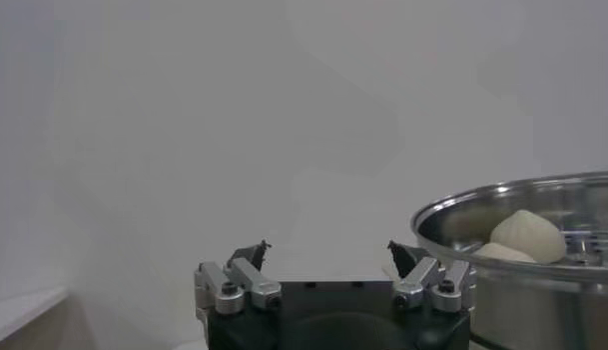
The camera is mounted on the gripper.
1. What distance separates the spot at (x=558, y=301) from the camera?
20.1 cm
2. is the spot at (x=443, y=159) more distant from the lens than the steamer near (x=509, y=213)
yes
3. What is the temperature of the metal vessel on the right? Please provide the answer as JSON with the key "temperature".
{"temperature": "cannot be determined from the photo"}
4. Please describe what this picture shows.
The picture shows a black and silver robotic gripper in front of a plain, pale wall, with a round metal steamer holding pale, bun-like items on the right.
5. How much distance lies between the spot at (x=558, y=301) and the steamer near (x=509, y=213), point to point?
23.8 cm
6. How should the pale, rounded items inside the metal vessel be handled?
They should be grasped gently, as they may be soft and easily deformed.
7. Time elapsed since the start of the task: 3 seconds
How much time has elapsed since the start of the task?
The elapsed time is 3 seconds.
